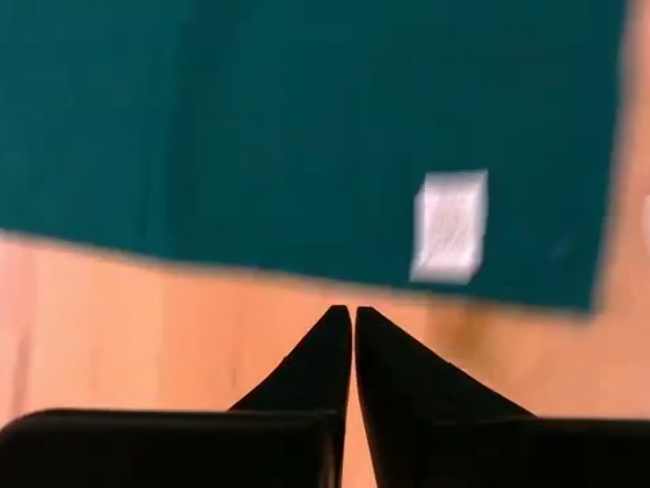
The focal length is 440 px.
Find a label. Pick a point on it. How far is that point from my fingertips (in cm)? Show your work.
Where the fingertips would meet: at (349, 325), depth: about 11.0 cm
Label: at (448, 225), depth: about 19.1 cm
Forward = object depth - fingertip depth = 19.1 - 11.0 = 8.1 cm
Right of the fingertips: about 5.1 cm
Down from the fingertips: about -2.9 cm
Straight-line distance = sqrt(forward^2 + right^2 + down^2) = sqrt(8.1^2 + 5.1^2 + (-2.9)^2) = 10.0 cm
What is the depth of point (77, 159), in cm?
26.1
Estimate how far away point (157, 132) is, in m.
0.242
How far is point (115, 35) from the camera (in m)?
0.254
